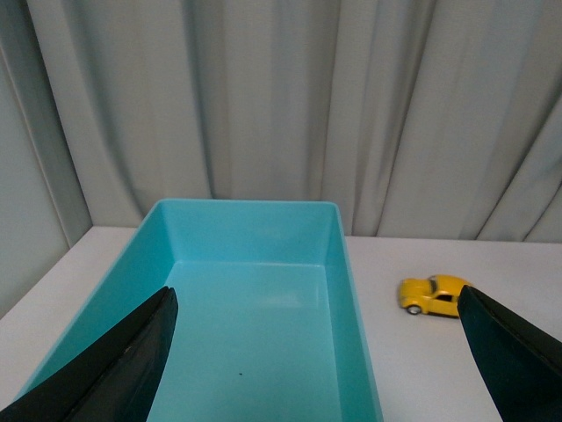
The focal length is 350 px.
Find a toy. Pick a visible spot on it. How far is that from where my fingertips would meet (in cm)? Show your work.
Where the fingertips would meet: at (311, 290), depth ≈ 10.2 cm
Toy: at (434, 294), depth ≈ 42.7 cm
Forward = object depth - fingertip depth = 42.7 - 10.2 = 32.5 cm
Right of the fingertips ≈ 17.9 cm
Down from the fingertips ≈ 7.5 cm
Total distance = √(forward² + right² + down²) = √(32.5² + 17.9² + 7.5²) = 37.9 cm
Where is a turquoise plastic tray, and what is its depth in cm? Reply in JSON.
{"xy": [270, 346], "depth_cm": 38.8}
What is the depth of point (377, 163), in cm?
50.9
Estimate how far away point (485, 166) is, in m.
0.49
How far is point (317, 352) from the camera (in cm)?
38.1
